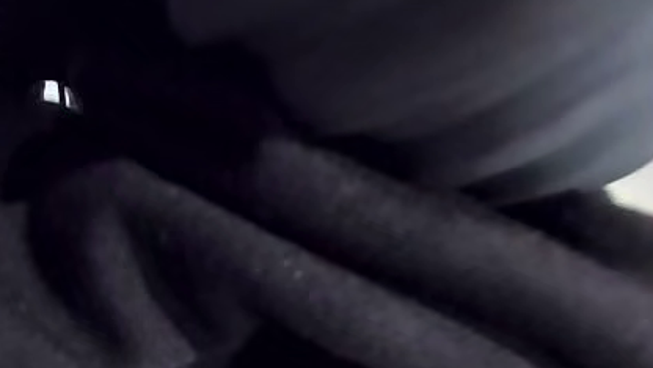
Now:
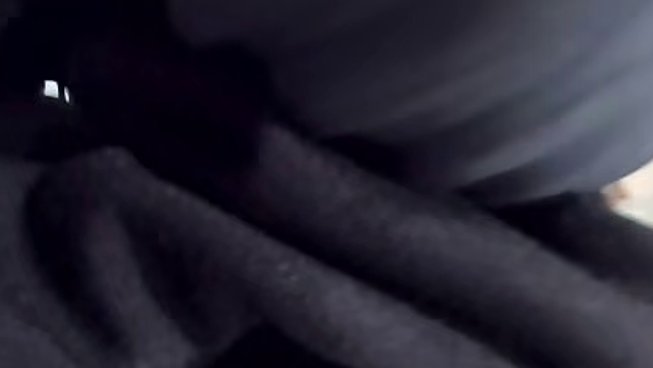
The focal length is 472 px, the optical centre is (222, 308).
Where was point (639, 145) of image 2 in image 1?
on the gripper
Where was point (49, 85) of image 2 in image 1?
moved
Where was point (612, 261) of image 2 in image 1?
on the gripper
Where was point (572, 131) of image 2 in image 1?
on the gripper
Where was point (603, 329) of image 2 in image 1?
moved
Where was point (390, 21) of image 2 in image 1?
on the gripper
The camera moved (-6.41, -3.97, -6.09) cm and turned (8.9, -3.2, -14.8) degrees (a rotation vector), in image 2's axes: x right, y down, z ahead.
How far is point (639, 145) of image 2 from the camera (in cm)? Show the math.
In image 1: it moves with the camera, so can't triangulate
Estimated depth ~ 6.5 cm
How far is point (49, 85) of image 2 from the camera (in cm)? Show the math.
In image 1: it moved, so can't triangulate
Estimated depth ~ 7.4 cm
